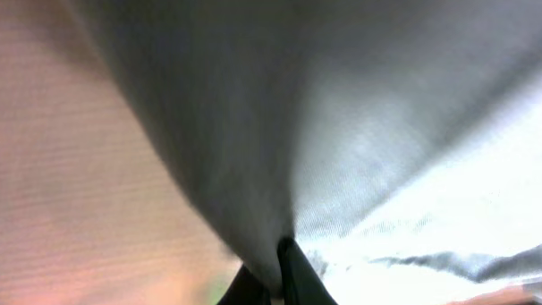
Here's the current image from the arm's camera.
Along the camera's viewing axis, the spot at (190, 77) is 8.7 cm out.
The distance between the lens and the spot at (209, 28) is 7.8 cm.
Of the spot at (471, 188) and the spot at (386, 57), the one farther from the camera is the spot at (471, 188).
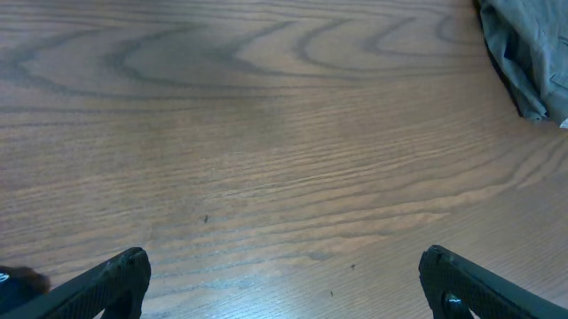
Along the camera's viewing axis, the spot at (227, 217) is 29.4 cm out.
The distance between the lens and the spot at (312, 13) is 37.3 cm.
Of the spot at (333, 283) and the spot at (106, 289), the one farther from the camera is the spot at (333, 283).
